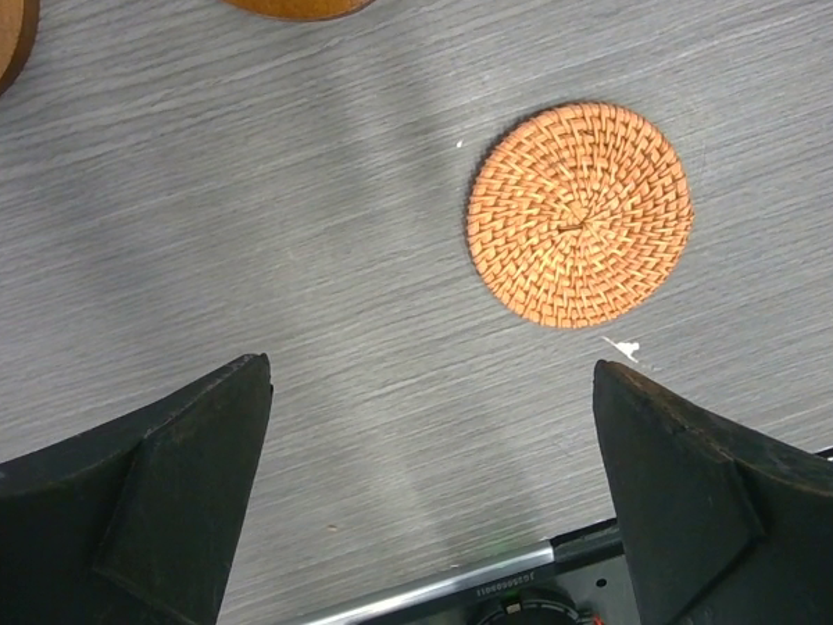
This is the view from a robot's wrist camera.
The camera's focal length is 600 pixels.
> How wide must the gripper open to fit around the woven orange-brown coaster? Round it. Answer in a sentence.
The width across the woven orange-brown coaster works out to 10 cm.
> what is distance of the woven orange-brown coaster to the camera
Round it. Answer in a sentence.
Measured from the camera, the woven orange-brown coaster is 26 cm away.
